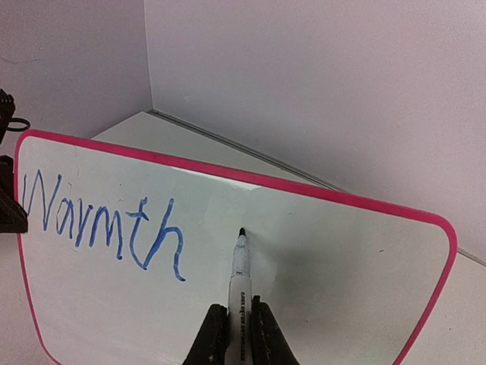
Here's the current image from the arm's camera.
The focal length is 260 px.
Report the depth value at the marker located at [238, 353].
7.2 cm

Along the tool's pointing axis, how far past the tip is the whiteboard located at [350, 270]?
3.5 cm

Should the end effector go left or right so it's aligned with the whiteboard located at [350, 270]?
right

